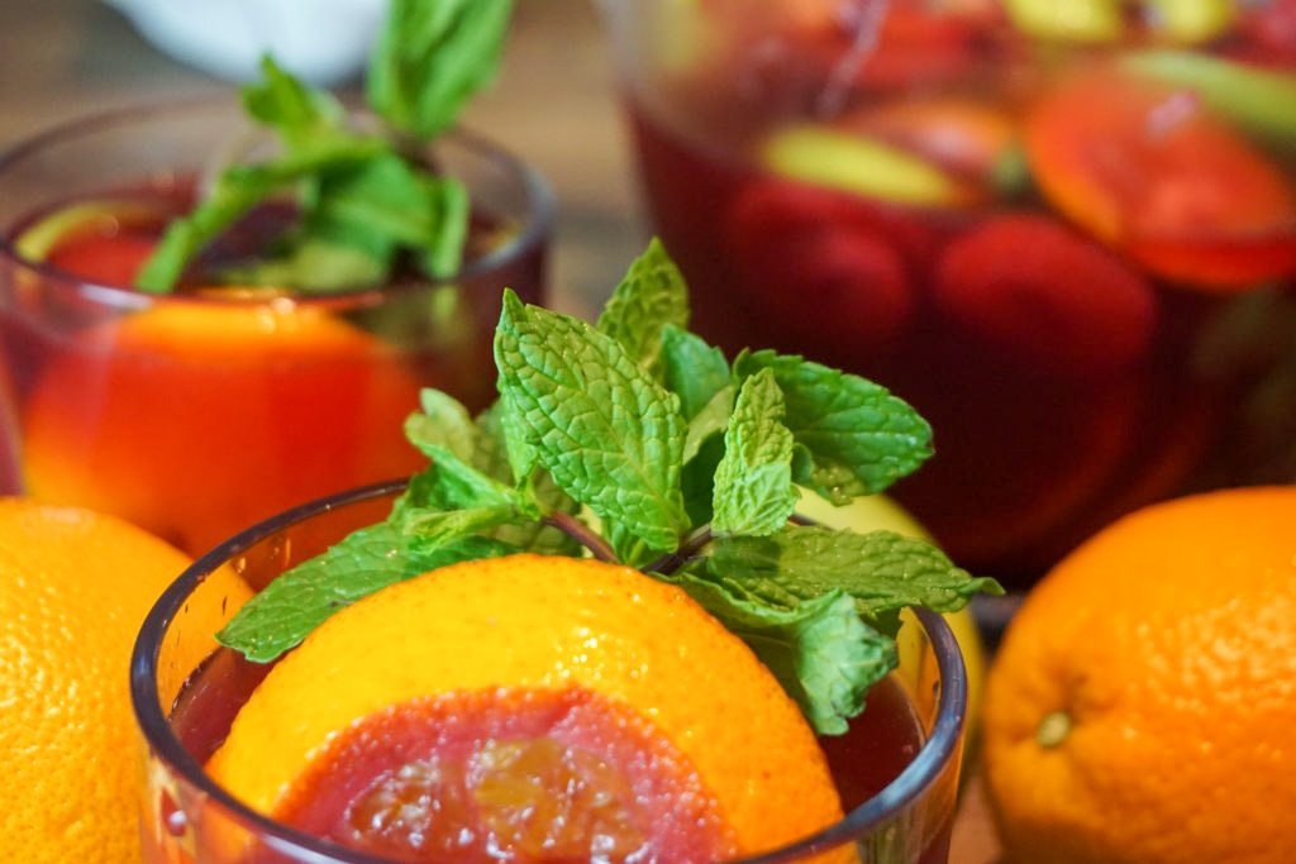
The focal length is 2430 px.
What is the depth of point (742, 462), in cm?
29.6
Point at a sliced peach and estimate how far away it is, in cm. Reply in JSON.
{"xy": [940, 129], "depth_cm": 42.4}
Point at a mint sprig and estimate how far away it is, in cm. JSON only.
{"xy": [660, 490], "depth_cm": 30.1}
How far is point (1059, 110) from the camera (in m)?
0.416
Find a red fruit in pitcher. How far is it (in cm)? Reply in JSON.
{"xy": [1046, 295], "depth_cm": 40.7}
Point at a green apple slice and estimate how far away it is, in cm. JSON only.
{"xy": [858, 167], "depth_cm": 41.9}
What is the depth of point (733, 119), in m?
0.442
